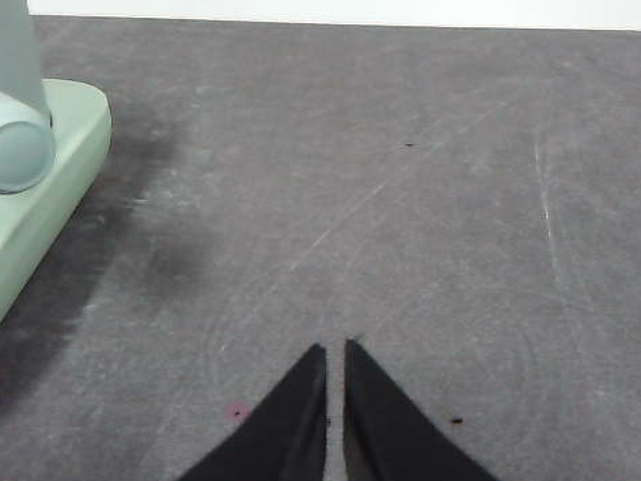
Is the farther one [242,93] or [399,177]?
[242,93]

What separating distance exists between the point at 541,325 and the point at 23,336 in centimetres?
24.3

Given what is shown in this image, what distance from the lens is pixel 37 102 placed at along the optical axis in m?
0.311

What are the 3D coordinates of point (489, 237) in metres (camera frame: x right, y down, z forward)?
(0.100, -0.002, 0.359)

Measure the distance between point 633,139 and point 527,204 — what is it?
14.7cm

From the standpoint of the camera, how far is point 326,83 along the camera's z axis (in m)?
0.541

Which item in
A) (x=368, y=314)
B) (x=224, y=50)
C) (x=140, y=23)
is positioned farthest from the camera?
(x=140, y=23)

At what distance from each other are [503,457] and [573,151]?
283 mm

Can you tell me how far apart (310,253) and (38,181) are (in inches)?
6.28

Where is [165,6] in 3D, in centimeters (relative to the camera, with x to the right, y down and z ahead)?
(-17.1, -25.8, 67.1)

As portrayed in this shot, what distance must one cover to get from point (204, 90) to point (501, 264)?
0.992 ft

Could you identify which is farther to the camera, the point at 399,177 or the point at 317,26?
the point at 317,26

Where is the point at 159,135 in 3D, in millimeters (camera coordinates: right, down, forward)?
(-118, -77, 449)

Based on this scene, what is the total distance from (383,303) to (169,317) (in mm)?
105

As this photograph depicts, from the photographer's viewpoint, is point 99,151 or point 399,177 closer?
point 99,151

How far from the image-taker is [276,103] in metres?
0.502

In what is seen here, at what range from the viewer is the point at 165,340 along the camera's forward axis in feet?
0.936

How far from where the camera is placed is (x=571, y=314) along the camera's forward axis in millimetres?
308

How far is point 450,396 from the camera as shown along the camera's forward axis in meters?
0.264

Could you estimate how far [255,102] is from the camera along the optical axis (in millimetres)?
503

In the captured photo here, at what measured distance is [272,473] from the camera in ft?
0.255

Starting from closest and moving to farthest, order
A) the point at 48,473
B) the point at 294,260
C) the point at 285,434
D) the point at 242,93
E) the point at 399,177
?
the point at 285,434, the point at 48,473, the point at 294,260, the point at 399,177, the point at 242,93

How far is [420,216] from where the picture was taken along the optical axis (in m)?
0.375
